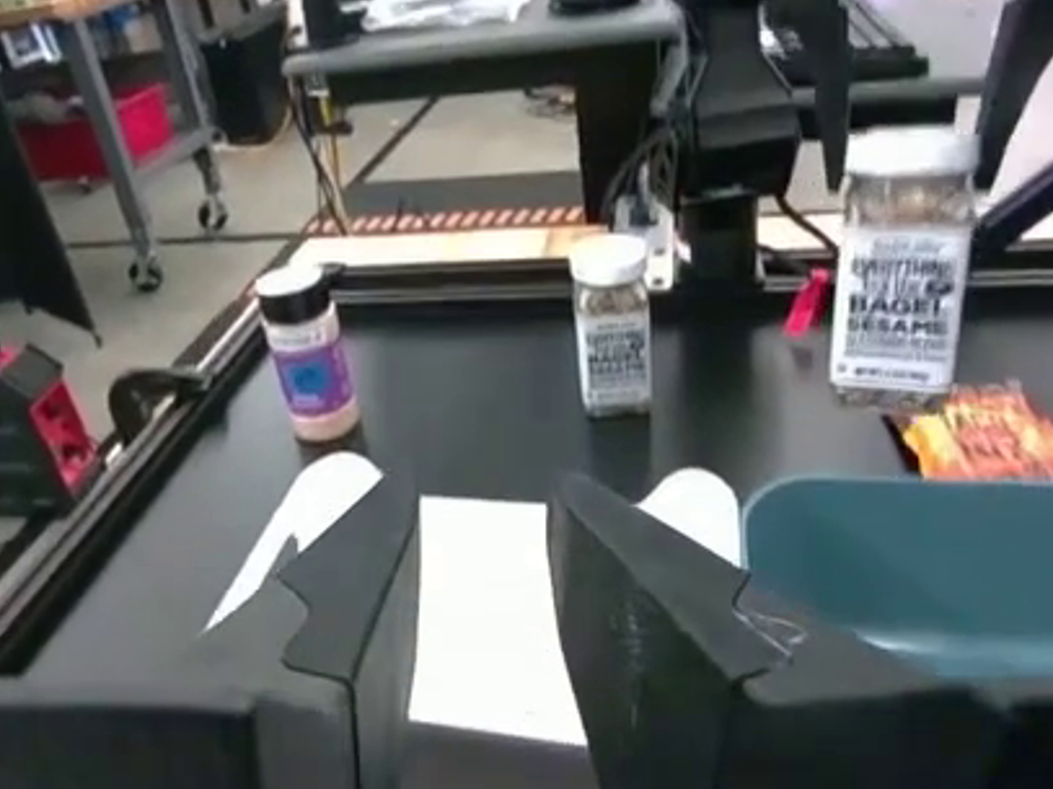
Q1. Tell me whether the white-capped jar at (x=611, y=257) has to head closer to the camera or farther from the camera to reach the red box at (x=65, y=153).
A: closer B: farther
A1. B

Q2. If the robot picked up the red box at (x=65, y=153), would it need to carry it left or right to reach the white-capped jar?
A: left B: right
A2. B

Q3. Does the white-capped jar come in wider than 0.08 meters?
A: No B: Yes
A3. A

